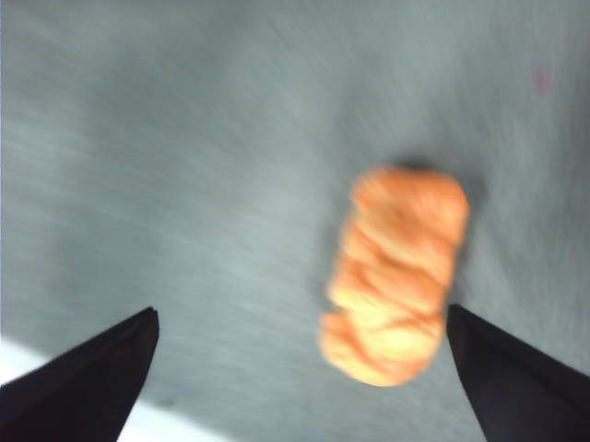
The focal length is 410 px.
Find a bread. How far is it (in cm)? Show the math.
Pixel: (396, 271)
Opposite edges: (369, 383), (415, 170)
Apparent span = √((415 - 369)² + (383 - 170)²) = 218 px
Physical span ≈ 11.5 cm
Distance from the camera = focal length × physical span / apparent span = 410 × 11.5 / 218 = 21.6 cm
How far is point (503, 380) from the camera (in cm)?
9.3
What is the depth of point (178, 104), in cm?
29.3
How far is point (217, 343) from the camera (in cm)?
27.0
